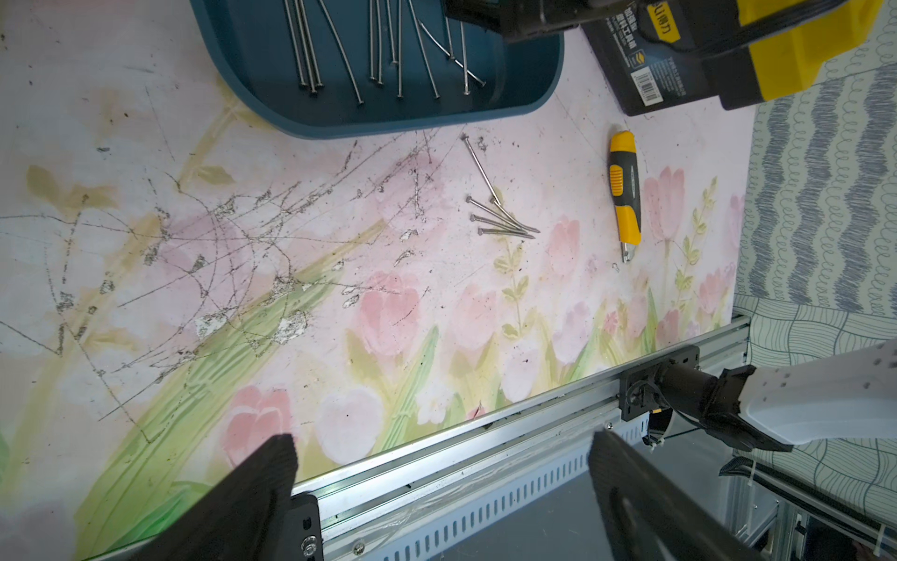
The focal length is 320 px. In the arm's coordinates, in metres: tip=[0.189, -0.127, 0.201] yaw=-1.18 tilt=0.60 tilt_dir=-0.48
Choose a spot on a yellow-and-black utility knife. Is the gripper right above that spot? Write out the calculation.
Yellow-and-black utility knife: pixel (621, 162)
Spot straight below the gripper: (338, 317)
Gap right in the picture ≈ 0.324 m
Gap up in the picture ≈ 0.144 m
Picture right, in the arm's axes = (cos(yaw), sin(yaw)) = (cos(-1.18), sin(-1.18)) = (0.381, -0.925)
Picture up, in the arm's axes = (-sin(yaw), cos(yaw)) = (0.925, 0.381)
Move = gap right · picture right + gap up · picture up = 0.324 · (0.381, -0.925) + 0.144 · (0.925, 0.381) = (0.257, -0.245) m
Target = tip + move = (0.189, -0.127) + (0.257, -0.245) = (0.446, -0.372) m
Length of the move = √(0.257² + (-0.245)²) = 0.355 m
Lined up (within 0.02 m)? 0.355 ≥ 0.02, so no
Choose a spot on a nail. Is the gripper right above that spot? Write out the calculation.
Nail: pixel (359, 94)
Spot straight below the gripper: (338, 317)
Gap right in the picture ≈ 0.021 m
Gap up in the picture ≈ 0.166 m
Picture right, in the arm's axes = (cos(yaw), sin(yaw)) = (cos(-1.18), sin(-1.18)) = (0.381, -0.925)
Picture up, in the arm's axes = (-sin(yaw), cos(yaw)) = (0.925, 0.381)
Move = gap right · picture right + gap up · picture up = 0.021 · (0.381, -0.925) + 0.166 · (0.925, 0.381) = (0.162, 0.044) m
Target = tip + move = (0.189, -0.127) + (0.162, 0.044) = (0.351, -0.083) m
Length of the move = √(0.162² + 0.044²) = 0.168 m
Lined up (within 0.02 m)? 0.168 ≥ 0.02, so no
